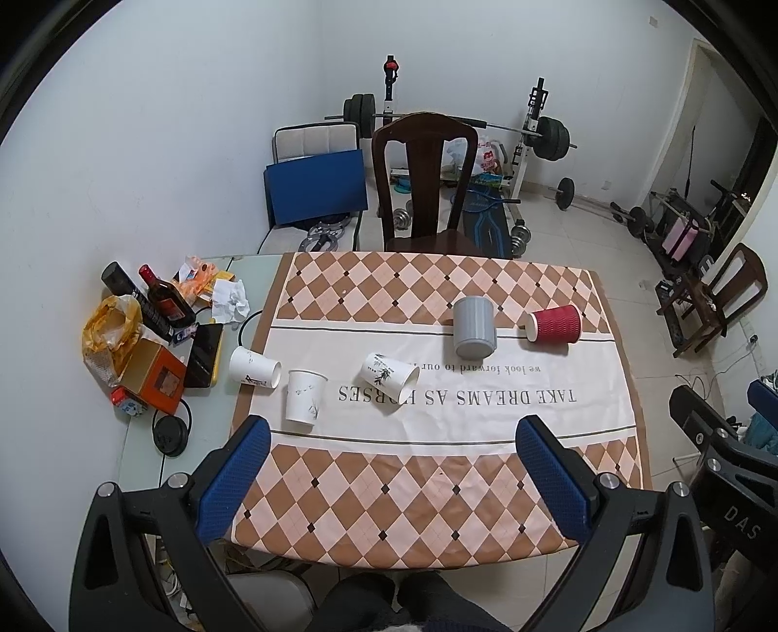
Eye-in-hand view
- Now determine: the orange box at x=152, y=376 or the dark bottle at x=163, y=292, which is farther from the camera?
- the dark bottle
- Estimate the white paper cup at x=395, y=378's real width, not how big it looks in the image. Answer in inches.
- approximately 2.1 in
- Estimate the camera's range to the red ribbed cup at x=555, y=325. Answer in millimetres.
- approximately 501 mm
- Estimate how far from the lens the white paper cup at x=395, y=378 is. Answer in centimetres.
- approximately 44.6 cm
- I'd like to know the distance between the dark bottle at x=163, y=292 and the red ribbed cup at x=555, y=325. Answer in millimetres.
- approximately 772 mm
